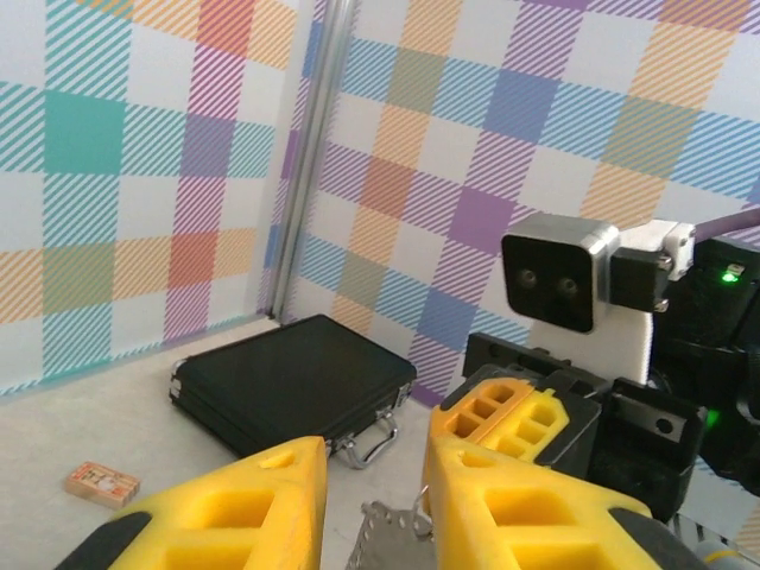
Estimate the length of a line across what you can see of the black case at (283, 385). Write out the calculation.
True size ≈ 32.9 cm
Edge pixels: (172, 375), (406, 397)
Size in the image = √((406 - 172)² + (397 - 375)²) = 235 px
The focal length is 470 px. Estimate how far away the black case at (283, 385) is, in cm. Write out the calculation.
Depth = focal length · true size / size in the image = 470 · 32.9 / 235 = 65.8 cm
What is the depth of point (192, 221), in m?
0.71
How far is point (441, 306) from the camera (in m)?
0.80
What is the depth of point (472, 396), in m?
0.19
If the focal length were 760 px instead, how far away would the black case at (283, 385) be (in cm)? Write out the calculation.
Depth = focal length · true size / size in the image = 760 · 32.9 / 235 = 106.4 cm
